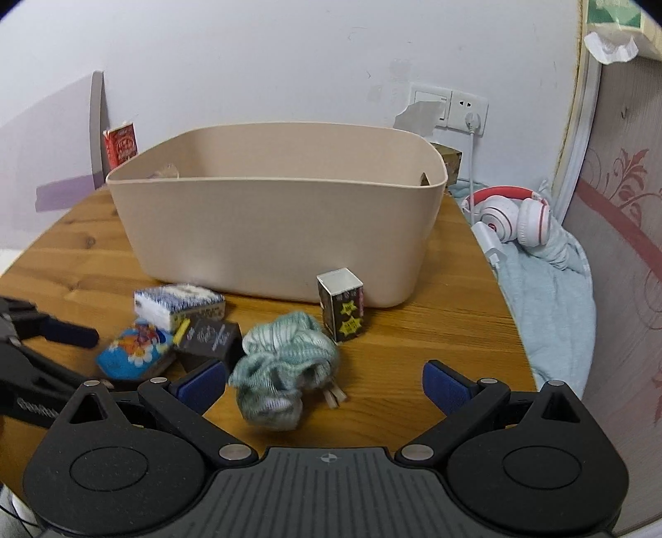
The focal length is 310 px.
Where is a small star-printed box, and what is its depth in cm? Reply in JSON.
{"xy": [341, 290], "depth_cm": 21.1}
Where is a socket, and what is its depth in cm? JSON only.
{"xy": [463, 103], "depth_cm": 52.4}
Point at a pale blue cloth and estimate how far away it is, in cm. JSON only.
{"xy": [545, 282], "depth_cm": 43.3}
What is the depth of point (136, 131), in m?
0.632
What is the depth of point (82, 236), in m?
0.373
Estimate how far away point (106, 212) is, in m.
0.432
